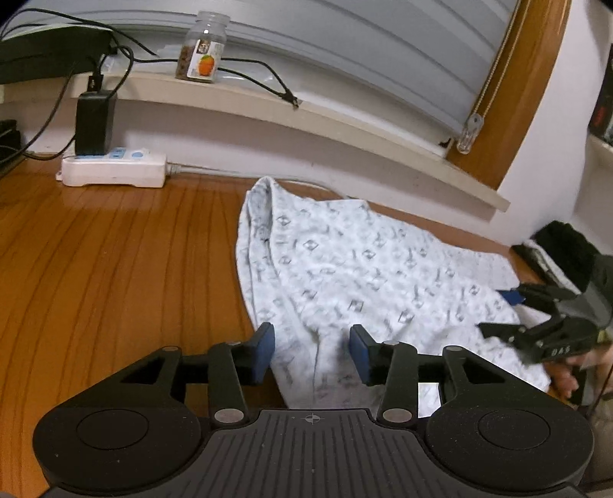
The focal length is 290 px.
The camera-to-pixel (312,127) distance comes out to 31.4 centimeters.
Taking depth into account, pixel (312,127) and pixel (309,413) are 31.8 centimeters apart.
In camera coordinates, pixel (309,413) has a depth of 6.3 centimeters.
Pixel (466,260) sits 41.2 centimeters from the camera.
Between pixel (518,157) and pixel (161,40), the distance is 68.8 centimeters.
